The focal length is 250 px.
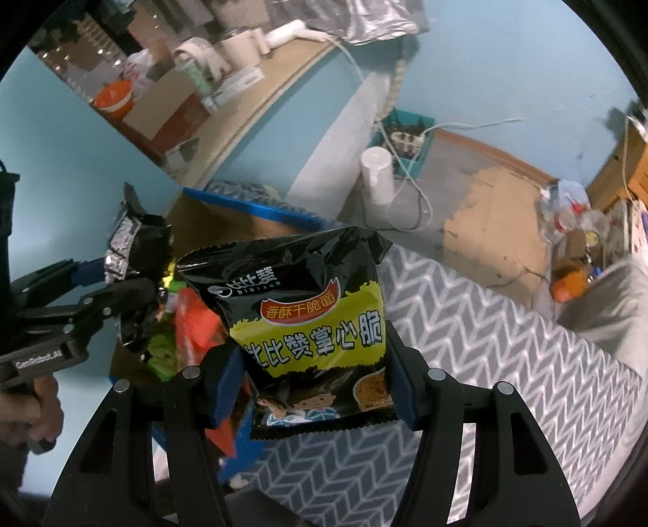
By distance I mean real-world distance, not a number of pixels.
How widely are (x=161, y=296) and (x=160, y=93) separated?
1.572 ft

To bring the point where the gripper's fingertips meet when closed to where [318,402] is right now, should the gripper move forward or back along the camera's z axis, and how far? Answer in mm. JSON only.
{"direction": "back", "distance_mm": 39}

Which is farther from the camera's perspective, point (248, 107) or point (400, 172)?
point (400, 172)

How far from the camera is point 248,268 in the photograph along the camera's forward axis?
0.09 metres

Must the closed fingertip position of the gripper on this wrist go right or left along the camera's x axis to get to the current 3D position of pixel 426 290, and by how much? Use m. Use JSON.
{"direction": "right", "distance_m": 0.133}

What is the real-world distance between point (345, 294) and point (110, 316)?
5.27 inches

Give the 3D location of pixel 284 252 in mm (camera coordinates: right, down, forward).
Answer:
(-10, -4, 91)

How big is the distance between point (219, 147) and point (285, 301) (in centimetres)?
44.9

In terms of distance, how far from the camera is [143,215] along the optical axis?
121 millimetres

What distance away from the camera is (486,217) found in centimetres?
91.7

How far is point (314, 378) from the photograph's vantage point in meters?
0.09

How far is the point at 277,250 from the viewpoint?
0.304ft

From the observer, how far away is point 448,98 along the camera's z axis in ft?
2.79

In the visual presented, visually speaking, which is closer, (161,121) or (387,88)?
(161,121)

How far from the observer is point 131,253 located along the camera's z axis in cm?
12.0

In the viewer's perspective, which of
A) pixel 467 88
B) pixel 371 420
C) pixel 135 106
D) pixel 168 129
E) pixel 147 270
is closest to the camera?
pixel 371 420

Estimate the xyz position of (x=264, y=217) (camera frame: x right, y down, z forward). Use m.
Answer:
(-0.052, -0.049, 0.262)

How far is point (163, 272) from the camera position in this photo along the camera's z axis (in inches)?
5.50

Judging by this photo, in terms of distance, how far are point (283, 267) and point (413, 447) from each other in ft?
0.91

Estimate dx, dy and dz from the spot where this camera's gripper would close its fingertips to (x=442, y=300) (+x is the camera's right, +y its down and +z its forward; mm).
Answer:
(150, 8, 133)

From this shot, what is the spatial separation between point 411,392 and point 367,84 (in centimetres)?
112.1

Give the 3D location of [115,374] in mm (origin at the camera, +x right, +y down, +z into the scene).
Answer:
(-290, 164, 253)

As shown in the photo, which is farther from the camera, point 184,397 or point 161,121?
point 161,121

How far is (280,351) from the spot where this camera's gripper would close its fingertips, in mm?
41

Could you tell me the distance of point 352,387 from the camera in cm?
8.8

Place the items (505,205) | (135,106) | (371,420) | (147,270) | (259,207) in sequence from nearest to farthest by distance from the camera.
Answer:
1. (371,420)
2. (147,270)
3. (259,207)
4. (135,106)
5. (505,205)

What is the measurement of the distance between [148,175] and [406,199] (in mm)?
1020
